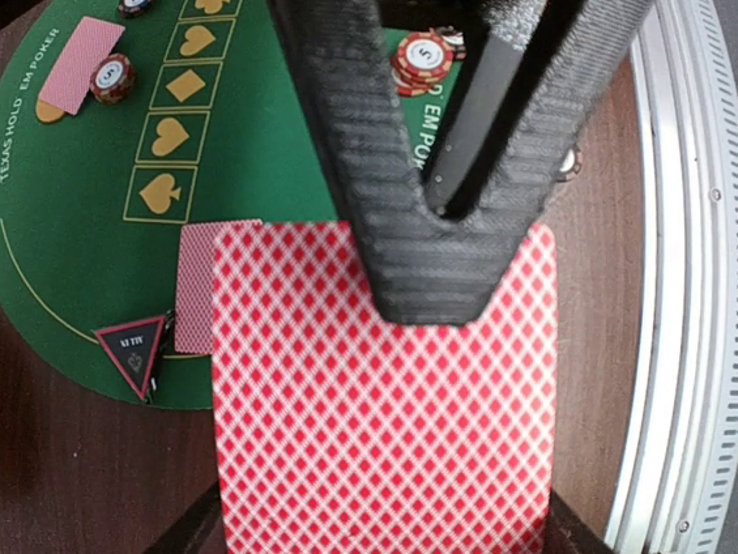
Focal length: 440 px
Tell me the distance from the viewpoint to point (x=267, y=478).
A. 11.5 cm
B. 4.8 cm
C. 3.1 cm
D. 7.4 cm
D
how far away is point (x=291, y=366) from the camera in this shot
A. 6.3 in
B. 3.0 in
B
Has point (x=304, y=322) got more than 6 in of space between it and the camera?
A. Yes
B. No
B
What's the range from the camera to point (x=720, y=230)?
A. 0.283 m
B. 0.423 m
A
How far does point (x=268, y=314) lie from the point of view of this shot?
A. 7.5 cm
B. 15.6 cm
A
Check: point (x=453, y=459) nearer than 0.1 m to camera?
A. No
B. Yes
B
